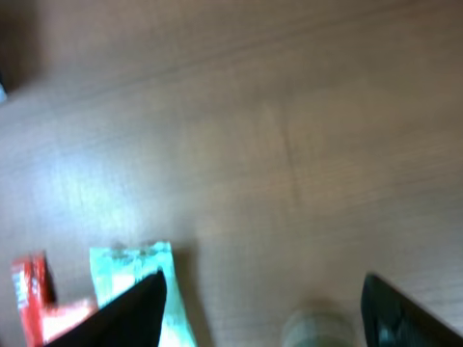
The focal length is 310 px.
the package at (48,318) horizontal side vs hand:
Left
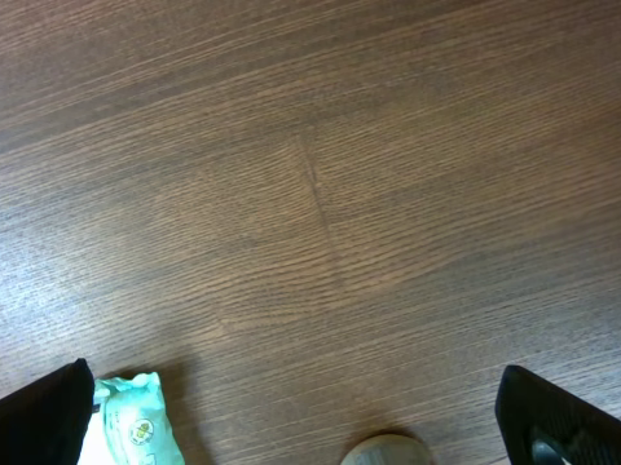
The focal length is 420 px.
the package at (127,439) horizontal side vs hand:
Left
